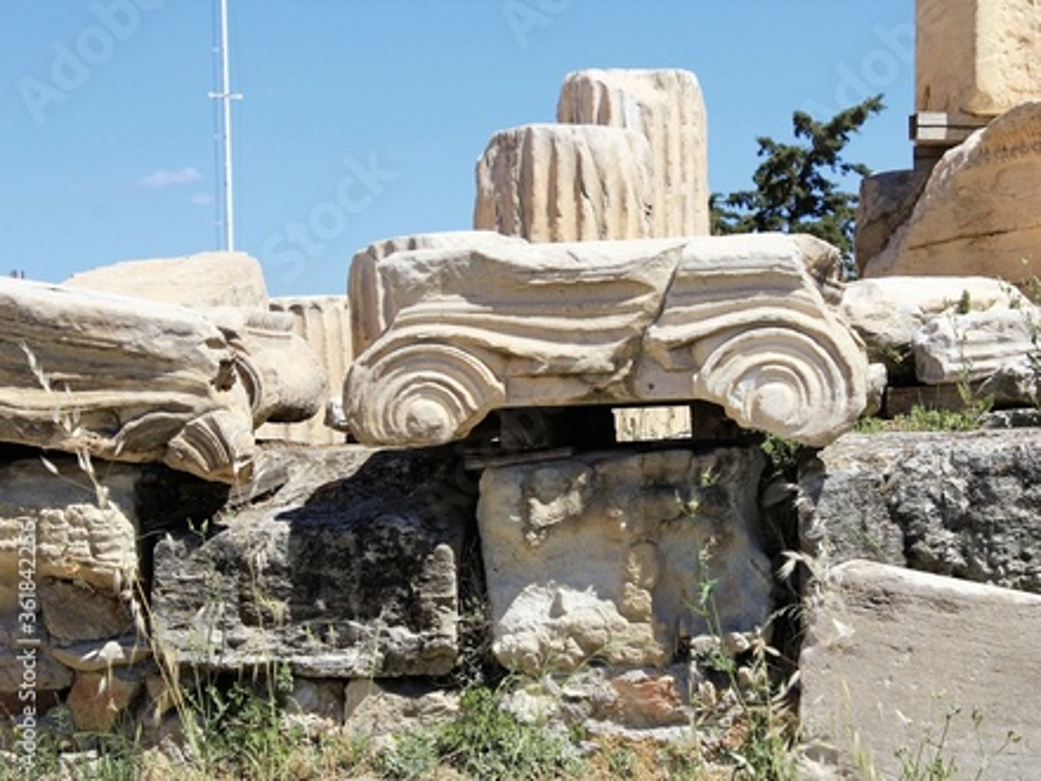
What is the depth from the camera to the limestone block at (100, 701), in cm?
400.8
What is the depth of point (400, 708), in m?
3.85
